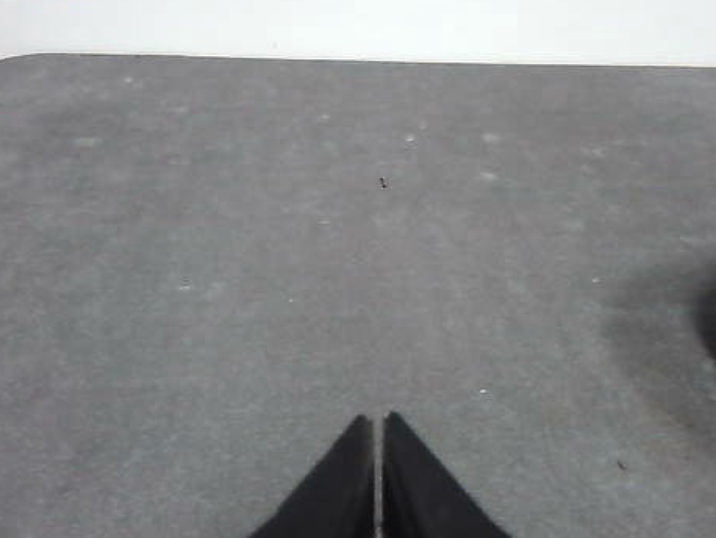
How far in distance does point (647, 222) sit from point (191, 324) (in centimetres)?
28.7

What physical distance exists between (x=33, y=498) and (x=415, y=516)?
215mm

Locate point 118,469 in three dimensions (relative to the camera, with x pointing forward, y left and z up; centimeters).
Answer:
(26.8, 8.9, -7.5)

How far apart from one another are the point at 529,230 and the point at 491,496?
208 mm

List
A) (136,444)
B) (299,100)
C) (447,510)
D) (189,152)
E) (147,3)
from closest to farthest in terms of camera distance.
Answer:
(447,510) → (136,444) → (189,152) → (299,100) → (147,3)

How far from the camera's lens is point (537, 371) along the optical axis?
321mm

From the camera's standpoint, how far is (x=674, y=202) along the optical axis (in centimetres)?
46.8

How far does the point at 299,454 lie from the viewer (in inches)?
10.89

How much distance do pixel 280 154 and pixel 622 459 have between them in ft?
1.063

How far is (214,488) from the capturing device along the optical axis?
0.262m

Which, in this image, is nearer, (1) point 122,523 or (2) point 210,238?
(1) point 122,523

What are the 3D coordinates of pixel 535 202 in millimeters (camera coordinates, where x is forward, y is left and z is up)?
(461, -116, 44)

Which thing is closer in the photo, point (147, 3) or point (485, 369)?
point (485, 369)

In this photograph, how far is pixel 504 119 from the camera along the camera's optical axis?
0.586 m

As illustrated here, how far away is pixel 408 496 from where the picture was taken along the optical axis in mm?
92

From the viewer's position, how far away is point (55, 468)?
26.8 cm

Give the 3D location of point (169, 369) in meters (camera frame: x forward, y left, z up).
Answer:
(0.315, 0.083, -0.044)

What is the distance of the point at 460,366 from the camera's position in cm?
32.2

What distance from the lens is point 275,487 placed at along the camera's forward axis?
26.3 centimetres

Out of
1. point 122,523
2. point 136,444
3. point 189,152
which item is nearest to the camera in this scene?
point 122,523

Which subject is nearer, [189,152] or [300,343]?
[300,343]

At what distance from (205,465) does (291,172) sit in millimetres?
256

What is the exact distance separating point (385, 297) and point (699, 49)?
0.542m
